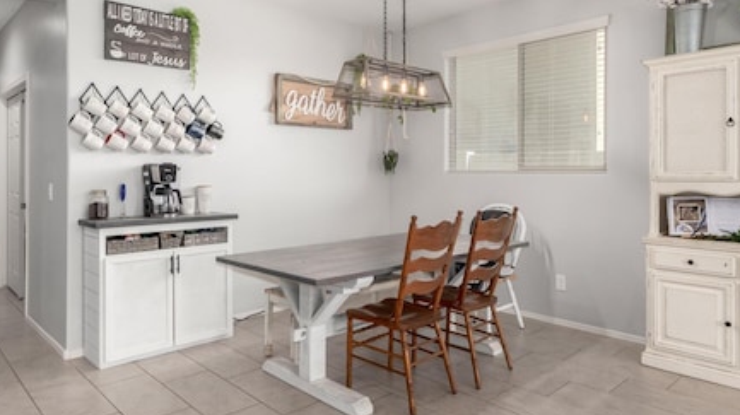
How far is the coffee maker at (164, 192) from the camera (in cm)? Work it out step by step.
Edge pixels: (162, 162), (162, 216)
Actual span ~ 37.2 cm
Span in the image = 216 - 162 = 54 px
Focal length ~ 550 px
Distance from the camera = focal length * actual span / span in the image = 550 * 37.2 / 54 = 378.9 cm
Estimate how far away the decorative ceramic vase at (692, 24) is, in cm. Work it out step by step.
Edge pixels: (689, 2), (689, 53)
Actual span ~ 30.9 cm
Span in the image = 53 - 2 = 51 px
Distance from the camera = focal length * actual span / span in the image = 550 * 30.9 / 51 = 333.2 cm
